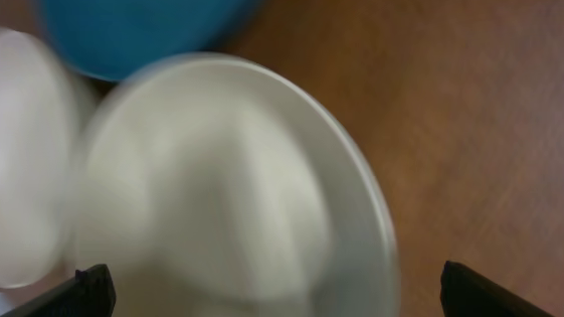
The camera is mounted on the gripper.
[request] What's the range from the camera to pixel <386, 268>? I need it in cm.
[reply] roughly 16.8 centimeters
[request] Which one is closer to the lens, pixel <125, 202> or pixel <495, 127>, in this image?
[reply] pixel <495, 127>
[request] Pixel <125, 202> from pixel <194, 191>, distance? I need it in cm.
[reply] roughly 5.0 centimeters
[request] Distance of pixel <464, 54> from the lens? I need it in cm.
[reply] roughly 15.1 centimeters
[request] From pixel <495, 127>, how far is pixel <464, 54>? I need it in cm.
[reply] roughly 3.5 centimeters
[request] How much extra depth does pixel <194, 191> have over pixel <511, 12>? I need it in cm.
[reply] roughly 7.6 centimeters
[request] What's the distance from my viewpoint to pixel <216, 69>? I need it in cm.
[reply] roughly 16.2 centimeters
